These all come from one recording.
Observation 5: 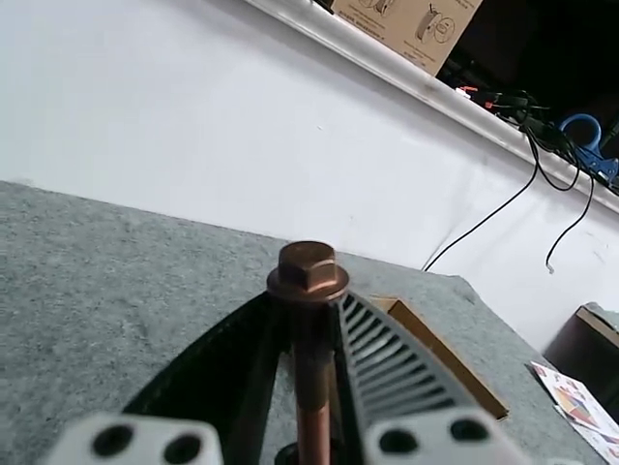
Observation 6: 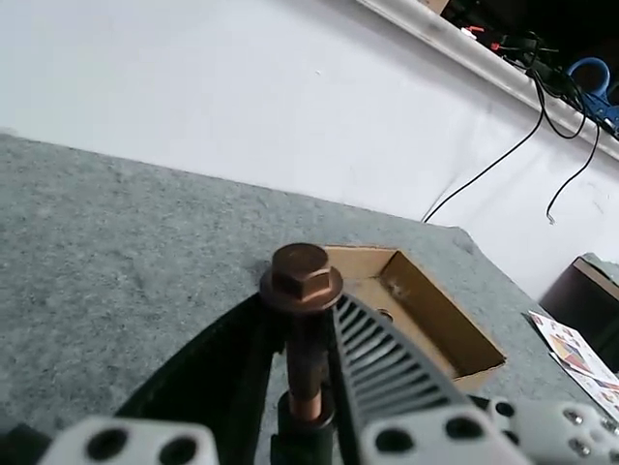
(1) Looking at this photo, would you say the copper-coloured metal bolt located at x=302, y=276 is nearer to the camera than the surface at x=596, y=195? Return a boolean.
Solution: true
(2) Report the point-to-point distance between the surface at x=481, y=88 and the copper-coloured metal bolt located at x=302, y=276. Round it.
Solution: Somewhere around 65 centimetres.
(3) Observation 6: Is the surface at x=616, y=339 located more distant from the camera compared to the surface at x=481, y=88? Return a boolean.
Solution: true
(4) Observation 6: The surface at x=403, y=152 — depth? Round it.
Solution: Roughly 66 centimetres.
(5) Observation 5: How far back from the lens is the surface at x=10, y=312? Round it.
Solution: About 27 centimetres.
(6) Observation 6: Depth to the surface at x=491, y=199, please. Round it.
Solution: Approximately 83 centimetres.
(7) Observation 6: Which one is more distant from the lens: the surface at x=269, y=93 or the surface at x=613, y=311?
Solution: The surface at x=613, y=311 is further.
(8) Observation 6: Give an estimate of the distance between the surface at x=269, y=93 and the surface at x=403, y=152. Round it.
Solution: My estimate is 25 centimetres.
